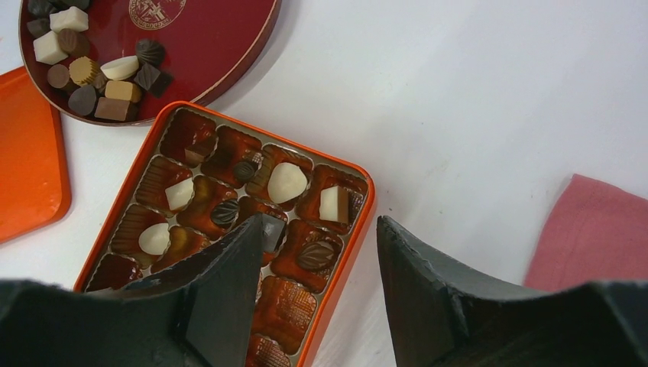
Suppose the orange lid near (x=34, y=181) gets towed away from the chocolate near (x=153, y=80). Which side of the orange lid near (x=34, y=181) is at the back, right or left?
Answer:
Right.
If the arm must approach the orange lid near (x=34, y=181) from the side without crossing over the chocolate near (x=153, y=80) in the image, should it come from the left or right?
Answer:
Left.
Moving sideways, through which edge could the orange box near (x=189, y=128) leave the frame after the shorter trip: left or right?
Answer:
Left.
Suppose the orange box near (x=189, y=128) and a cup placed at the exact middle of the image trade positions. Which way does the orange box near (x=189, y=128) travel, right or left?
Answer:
Right.
